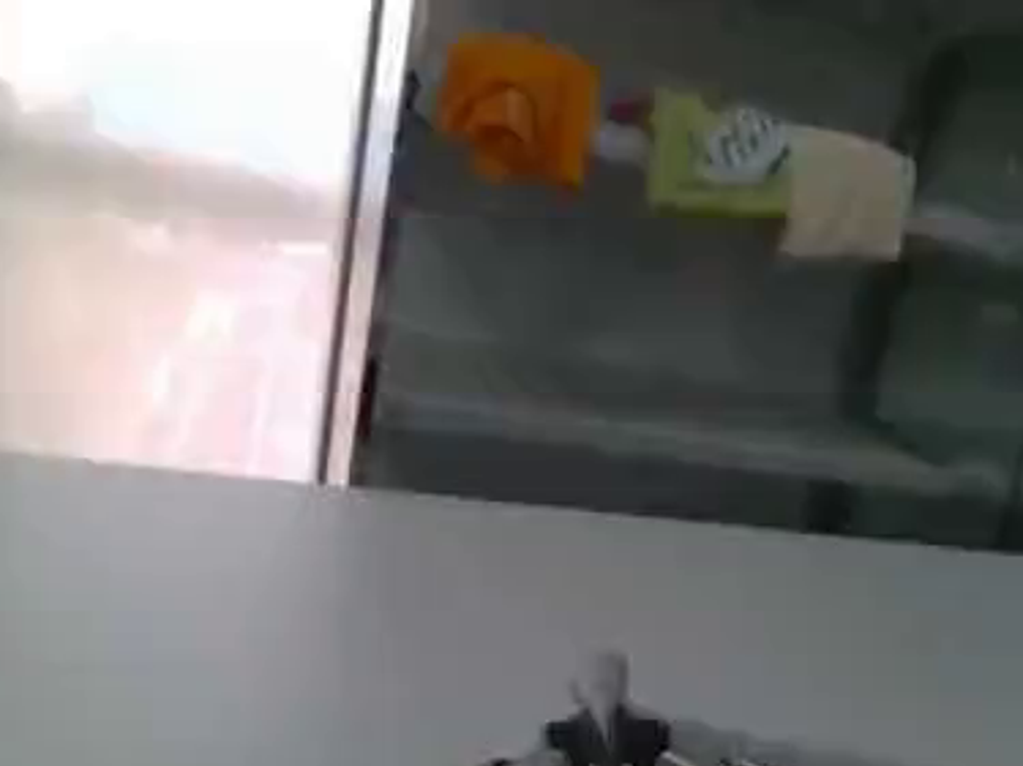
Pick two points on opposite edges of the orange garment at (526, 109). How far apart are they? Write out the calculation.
Physical size ≈ 17.5 cm
Edge pixels: (440, 101), (592, 116)
Apparent size = sqrt((592 - 440)^2 + (116 - 101)^2) = 153 px
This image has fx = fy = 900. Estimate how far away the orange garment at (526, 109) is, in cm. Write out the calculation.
Distance = focal length * physical size / apparent size = 900 * 17.5 / 153 = 102.9 cm
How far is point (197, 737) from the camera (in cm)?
32.8
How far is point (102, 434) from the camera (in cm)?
162.9
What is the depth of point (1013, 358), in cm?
131.0
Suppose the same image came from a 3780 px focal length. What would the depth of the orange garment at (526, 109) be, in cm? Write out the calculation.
Distance = focal length * physical size / apparent size = 3780 * 17.5 / 153 = 432.4 cm
